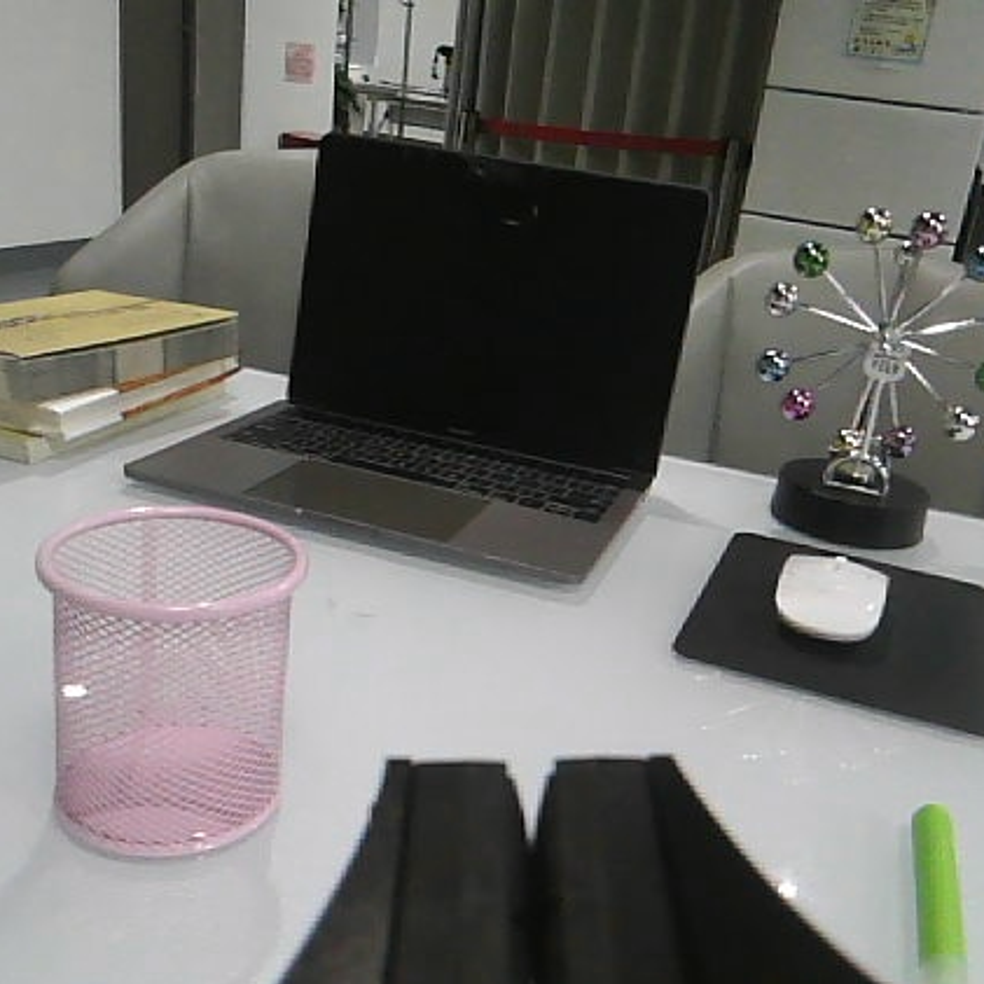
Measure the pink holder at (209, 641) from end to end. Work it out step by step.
Real size ≈ 12.7 cm
Edge pixels: (170, 508), (170, 854)
Size in pixels = 854 − 508 = 346 px
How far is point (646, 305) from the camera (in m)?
0.81
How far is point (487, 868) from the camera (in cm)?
9.7
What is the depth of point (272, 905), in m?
0.39
